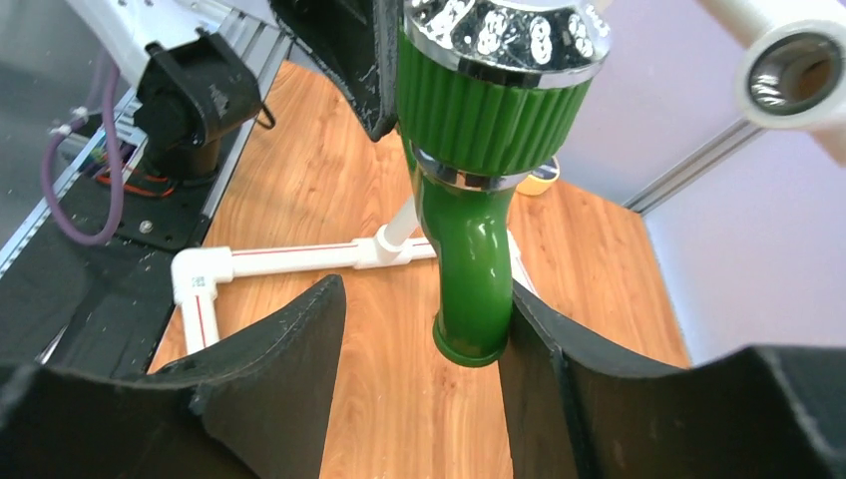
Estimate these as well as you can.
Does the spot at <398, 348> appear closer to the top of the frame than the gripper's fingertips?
No.
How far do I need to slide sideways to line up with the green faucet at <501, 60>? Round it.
Right by 2 cm.
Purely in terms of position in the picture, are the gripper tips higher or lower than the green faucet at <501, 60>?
Lower.
